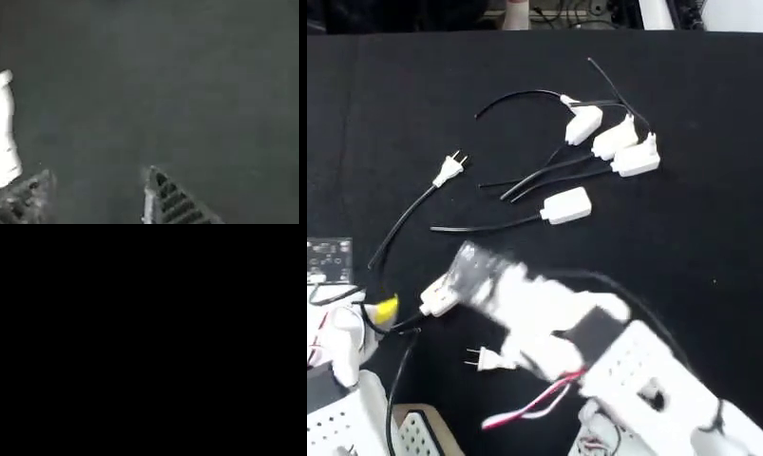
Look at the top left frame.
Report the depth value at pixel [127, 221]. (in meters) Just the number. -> 0.184
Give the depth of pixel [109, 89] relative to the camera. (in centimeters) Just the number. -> 17.9
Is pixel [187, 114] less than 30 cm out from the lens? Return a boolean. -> True
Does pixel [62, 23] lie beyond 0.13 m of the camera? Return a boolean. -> True
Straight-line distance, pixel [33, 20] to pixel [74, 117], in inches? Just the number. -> 1.6
